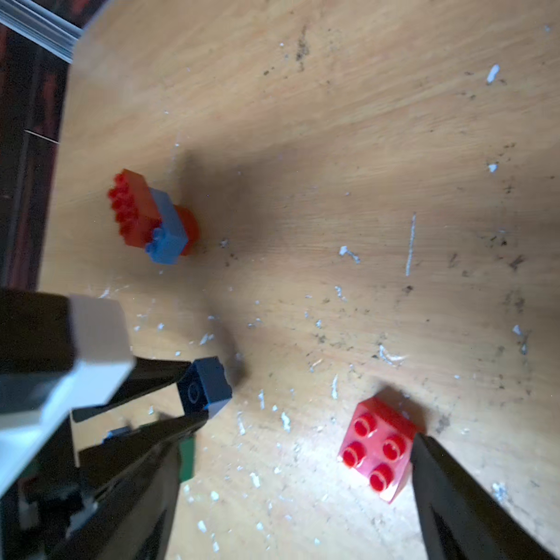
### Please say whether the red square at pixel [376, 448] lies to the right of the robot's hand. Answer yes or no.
Yes.

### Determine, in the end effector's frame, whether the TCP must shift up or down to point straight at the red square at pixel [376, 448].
Down.

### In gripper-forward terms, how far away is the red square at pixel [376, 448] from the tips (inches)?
About 1.5 inches.

